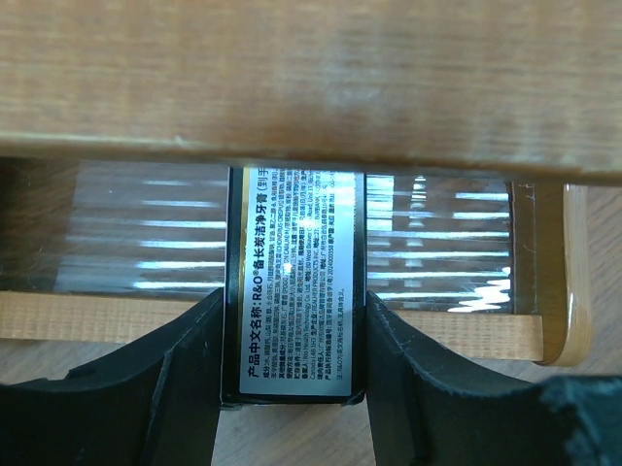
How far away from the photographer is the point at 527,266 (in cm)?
17.8

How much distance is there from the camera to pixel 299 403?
4.68 inches

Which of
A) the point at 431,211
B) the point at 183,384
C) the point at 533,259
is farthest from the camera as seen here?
the point at 431,211

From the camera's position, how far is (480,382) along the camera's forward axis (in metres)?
0.064

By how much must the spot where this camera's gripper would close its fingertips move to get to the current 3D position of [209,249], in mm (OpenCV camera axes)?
(-46, -18, 41)

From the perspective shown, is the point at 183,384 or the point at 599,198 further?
the point at 599,198

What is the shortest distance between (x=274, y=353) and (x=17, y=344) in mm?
149

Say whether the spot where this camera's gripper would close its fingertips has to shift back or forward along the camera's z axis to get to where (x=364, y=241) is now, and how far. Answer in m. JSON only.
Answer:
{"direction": "back", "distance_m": 0.022}

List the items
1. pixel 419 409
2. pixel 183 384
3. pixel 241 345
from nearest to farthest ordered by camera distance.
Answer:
pixel 419 409
pixel 183 384
pixel 241 345

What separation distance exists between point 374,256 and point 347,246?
0.070 metres

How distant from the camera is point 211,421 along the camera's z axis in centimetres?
11.3

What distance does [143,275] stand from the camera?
0.186m

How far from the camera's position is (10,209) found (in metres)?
0.185

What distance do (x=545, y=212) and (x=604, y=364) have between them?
0.294 ft

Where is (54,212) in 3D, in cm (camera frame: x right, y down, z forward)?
(-13.2, -1.2, 18.9)

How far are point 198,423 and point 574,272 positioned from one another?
150 mm

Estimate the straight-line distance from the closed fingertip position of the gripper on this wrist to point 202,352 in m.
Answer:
0.051

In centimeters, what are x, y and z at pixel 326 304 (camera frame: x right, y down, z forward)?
(0.3, 2.2, 12.1)

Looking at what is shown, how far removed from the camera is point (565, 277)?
0.153 meters

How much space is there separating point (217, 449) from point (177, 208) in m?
0.119

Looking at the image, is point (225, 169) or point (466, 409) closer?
point (466, 409)

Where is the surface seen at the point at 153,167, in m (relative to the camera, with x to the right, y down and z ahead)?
(-0.084, -0.035, 0.193)

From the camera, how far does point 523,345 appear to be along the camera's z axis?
16.4cm

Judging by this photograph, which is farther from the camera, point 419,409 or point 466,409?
point 419,409

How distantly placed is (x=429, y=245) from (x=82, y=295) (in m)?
0.164

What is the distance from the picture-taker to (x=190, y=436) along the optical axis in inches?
3.69

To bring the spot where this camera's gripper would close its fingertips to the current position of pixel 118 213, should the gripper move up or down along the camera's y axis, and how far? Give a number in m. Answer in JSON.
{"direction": "up", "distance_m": 0.036}
